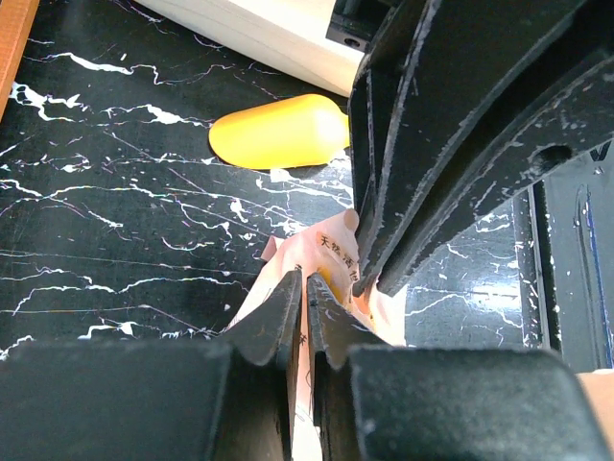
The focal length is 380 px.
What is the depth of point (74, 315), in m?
0.27
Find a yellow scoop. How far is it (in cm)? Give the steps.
Position in the image: (297, 132)
Opposite edges: (276, 102), (282, 167)
Apparent size = sqrt((282 - 276)^2 + (167 - 102)^2) = 65 px
True size ≈ 5.5 cm
Distance = focal length * true size / apparent size = 380 * 5.5 / 65 = 32.2 cm
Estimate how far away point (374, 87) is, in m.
0.11
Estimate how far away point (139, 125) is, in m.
0.31
